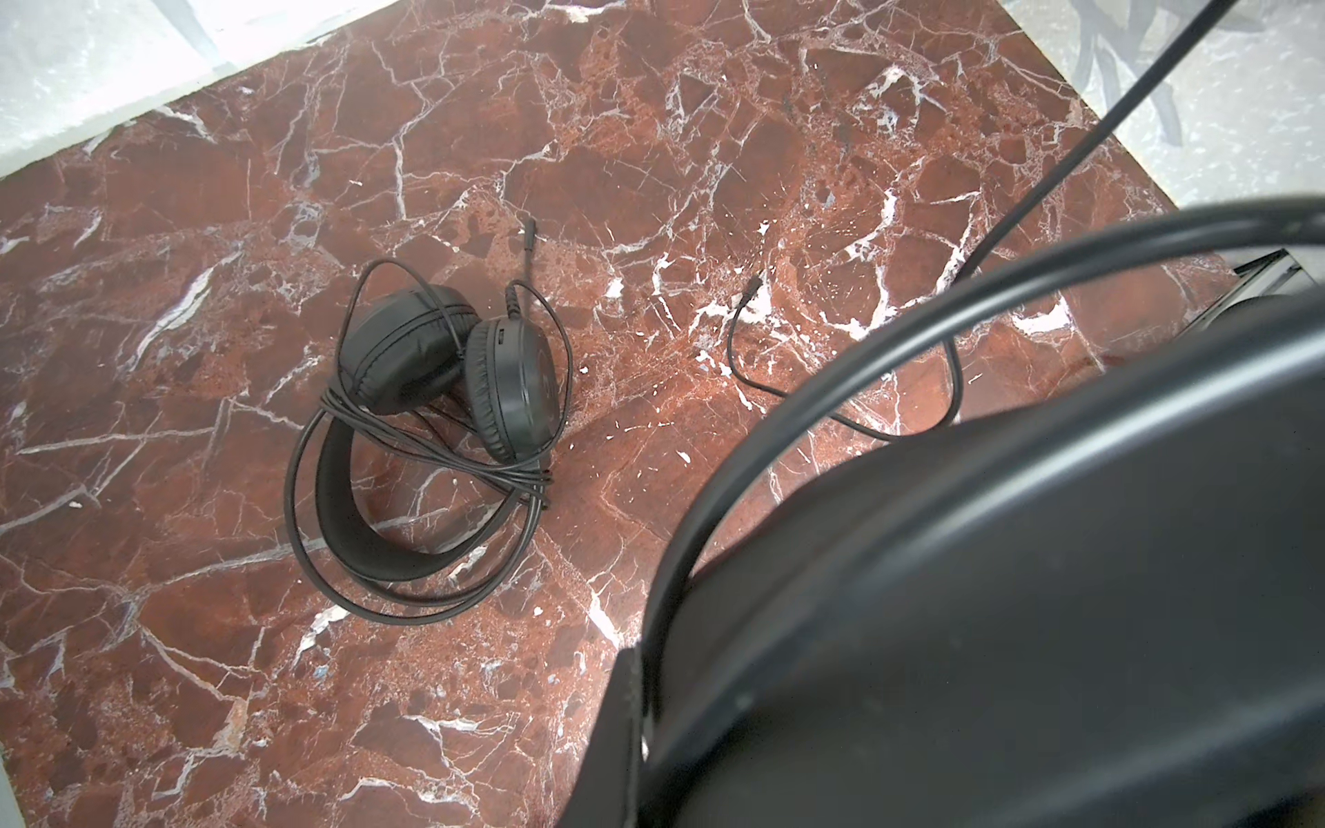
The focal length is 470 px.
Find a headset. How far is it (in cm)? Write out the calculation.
Location: (421, 357)
Edge pixels: (332, 375), (549, 456)
Apparent size = √((549 - 332)² + (456 - 375)²) = 232 px
Real size ≈ 15.8 cm
Distance = focal length · real size / apparent size = 470 · 15.8 / 232 = 32.0 cm
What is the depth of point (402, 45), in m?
0.468
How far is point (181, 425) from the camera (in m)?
0.380
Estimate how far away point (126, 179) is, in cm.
41.8
